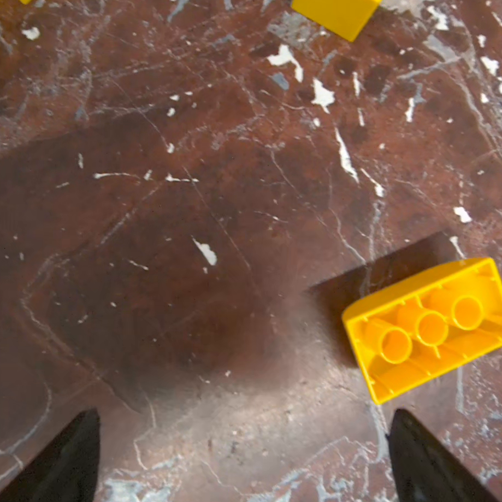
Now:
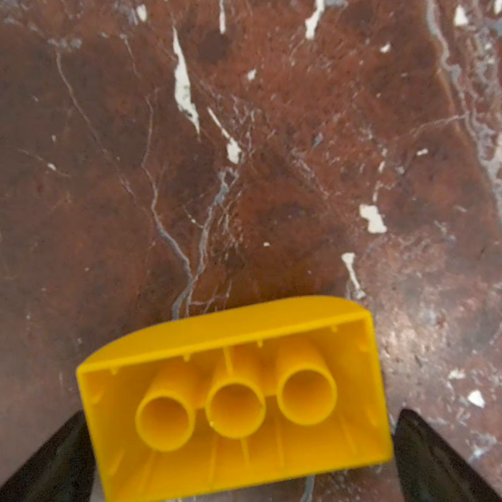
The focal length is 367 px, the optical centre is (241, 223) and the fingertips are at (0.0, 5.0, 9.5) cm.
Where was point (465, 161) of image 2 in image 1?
out of view
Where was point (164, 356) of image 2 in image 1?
[391, 305]
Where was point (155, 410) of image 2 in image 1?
[388, 340]
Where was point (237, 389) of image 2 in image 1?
[430, 317]
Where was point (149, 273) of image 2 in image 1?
[342, 272]
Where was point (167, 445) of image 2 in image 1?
[399, 359]
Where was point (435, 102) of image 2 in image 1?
[481, 145]
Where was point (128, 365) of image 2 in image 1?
[373, 315]
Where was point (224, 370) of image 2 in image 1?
[420, 309]
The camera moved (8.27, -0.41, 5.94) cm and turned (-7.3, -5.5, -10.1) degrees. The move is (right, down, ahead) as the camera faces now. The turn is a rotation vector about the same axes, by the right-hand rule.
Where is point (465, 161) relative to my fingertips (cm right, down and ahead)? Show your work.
Match in image 1: out of view, so can't triangulate
Estimated depth ~ 9.6 cm
Right of the camera = (x - centre x) * depth / focal length = (465 - 241) * 9.6 / 367 = 5.9 cm
Down from the camera = (y - centre y) * depth / focal length = (161 - 223) * 9.6 / 367 = -1.6 cm
From the fingertips = (right, down, depth) - fingertips = (5.9, -1.6, 9.6) - (0.0, 5.0, 9.5) = (5.9, -6.6, 0.1) cm
Between the fingers? no
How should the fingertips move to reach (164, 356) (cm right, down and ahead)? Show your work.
Match in image 1: (391, 305)
Lens distortion: small
Without the rotation = (391, 305) rotated by (7.3, 5.5, 10.1) degrees = (416, 288)
Shift in x = 416 - 164 = 252 px
Pixels from centre = 416 - 241 = 175 px
Depth = (focal length * move right - pixels from centre * move ahead) / shift = (367 * 8.27 - 175 * 5.94) / 252 = (3035.09 - 1039.5) / 252 = 1995.59 / 252 = 7.9 cm
Right of the camera ~ -1.7 cm
Down from the camera ~ 2.7 cm
From the fingertips = (right, down, depth) - fingertips = (-1.7, 2.7, 7.9) - (0.0, 5.0, 9.5) = (-1.7, -2.3, -1.6) cm
Between the fingers? no
